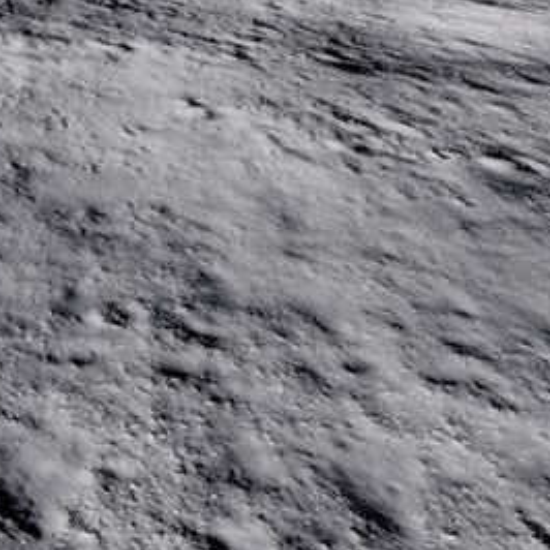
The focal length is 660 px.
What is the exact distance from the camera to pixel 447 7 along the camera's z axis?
4492cm

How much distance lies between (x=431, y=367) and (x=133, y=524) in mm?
5433

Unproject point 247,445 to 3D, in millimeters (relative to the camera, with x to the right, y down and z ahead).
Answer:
(-370, 2236, 8362)

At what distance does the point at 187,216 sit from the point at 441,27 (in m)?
29.6

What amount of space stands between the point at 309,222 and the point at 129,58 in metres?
14.7

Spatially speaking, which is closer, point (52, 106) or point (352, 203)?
point (352, 203)

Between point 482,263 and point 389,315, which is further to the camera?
point 482,263

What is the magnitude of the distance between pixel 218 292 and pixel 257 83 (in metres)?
14.9

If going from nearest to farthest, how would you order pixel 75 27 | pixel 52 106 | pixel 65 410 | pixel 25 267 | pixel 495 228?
pixel 65 410
pixel 25 267
pixel 495 228
pixel 52 106
pixel 75 27

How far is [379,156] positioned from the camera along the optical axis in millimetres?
19182

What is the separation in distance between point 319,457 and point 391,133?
1472 centimetres

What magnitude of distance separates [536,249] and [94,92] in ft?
47.0

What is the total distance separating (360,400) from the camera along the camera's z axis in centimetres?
949

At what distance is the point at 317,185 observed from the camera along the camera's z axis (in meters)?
16.7

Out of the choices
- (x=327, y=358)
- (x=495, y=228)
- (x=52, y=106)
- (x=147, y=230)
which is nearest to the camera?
(x=327, y=358)

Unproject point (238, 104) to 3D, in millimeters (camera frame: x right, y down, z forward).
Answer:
(-1231, -5344, 22202)

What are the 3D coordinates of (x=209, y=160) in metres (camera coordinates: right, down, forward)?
(-1.71, -2.84, 17.44)

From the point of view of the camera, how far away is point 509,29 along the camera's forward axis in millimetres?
40106

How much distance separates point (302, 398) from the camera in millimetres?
9364

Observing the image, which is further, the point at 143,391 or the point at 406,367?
the point at 406,367

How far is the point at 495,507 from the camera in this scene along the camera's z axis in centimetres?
795

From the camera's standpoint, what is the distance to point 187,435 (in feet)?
27.5

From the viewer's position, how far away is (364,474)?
817 centimetres
